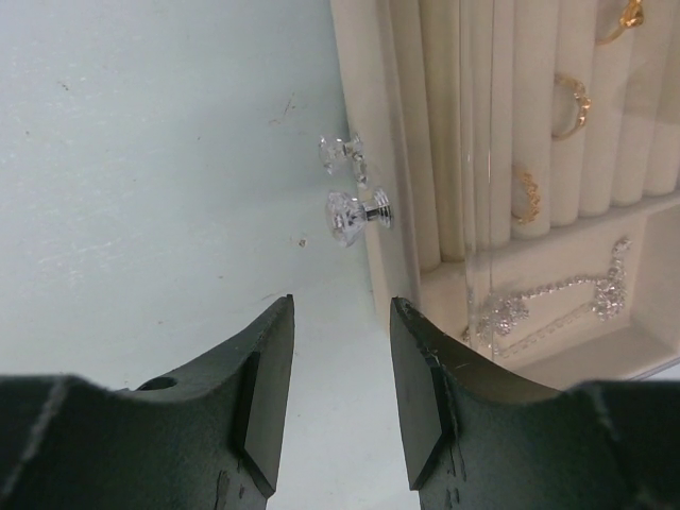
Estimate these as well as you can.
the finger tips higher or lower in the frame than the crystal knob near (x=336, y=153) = lower
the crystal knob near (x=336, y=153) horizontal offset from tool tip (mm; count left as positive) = 3
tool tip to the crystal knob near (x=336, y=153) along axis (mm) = 93
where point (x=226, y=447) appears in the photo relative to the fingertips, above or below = below
